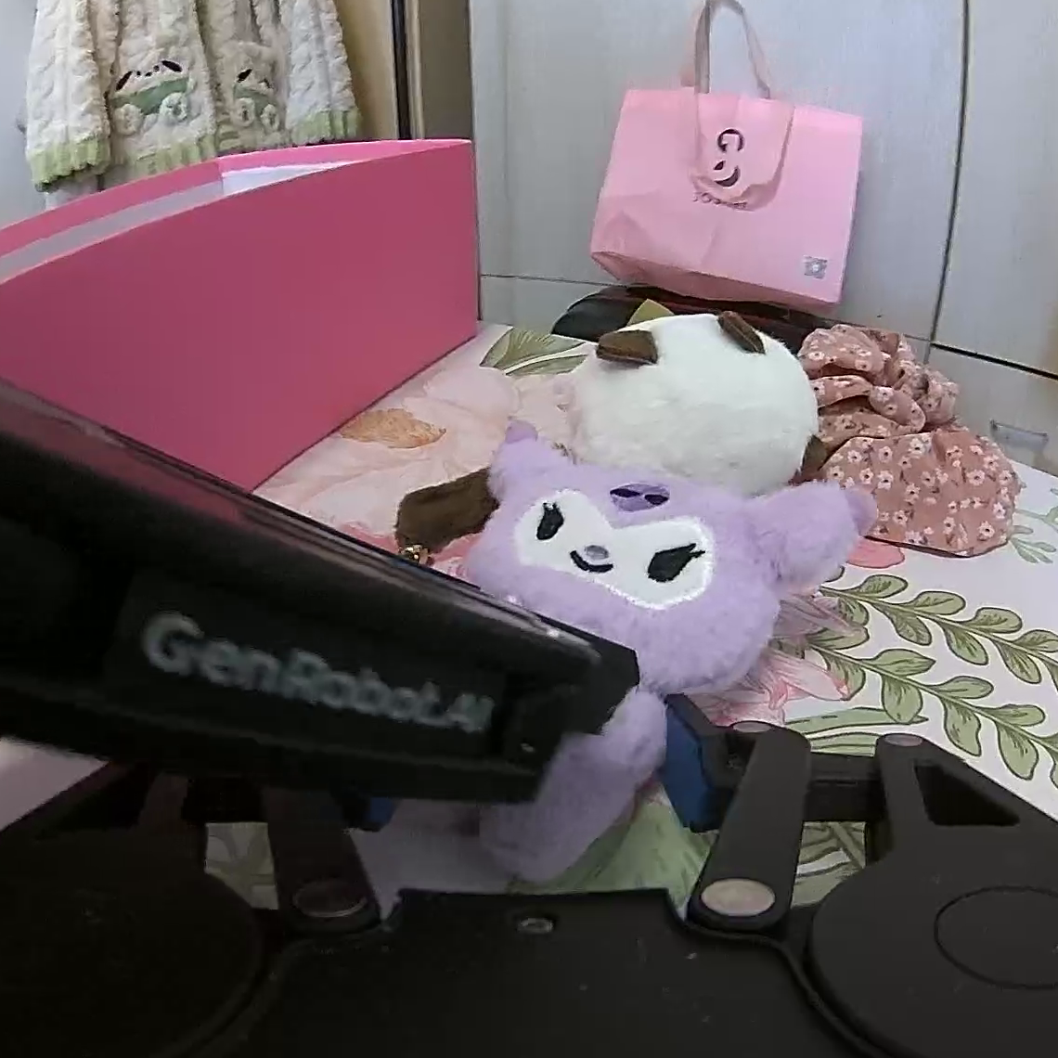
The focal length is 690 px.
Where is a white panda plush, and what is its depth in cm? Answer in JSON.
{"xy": [703, 397], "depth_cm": 19.4}
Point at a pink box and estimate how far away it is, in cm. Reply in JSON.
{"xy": [224, 310], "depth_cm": 20.9}
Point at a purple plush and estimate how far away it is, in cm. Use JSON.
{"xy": [683, 574], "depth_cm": 13.6}
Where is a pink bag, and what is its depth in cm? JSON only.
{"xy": [729, 197], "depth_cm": 73.7}
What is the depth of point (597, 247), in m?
0.810
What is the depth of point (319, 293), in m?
0.251
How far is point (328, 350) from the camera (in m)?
0.267
